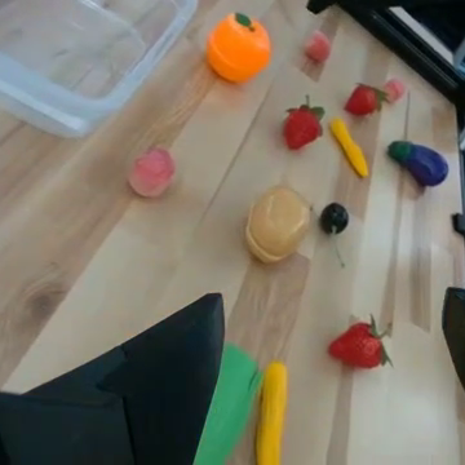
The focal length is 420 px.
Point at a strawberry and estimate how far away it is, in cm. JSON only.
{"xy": [357, 348], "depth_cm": 28.5}
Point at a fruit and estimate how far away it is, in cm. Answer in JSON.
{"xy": [364, 101], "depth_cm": 46.1}
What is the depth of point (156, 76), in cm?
32.9
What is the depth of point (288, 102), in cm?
41.3
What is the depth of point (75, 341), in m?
0.210
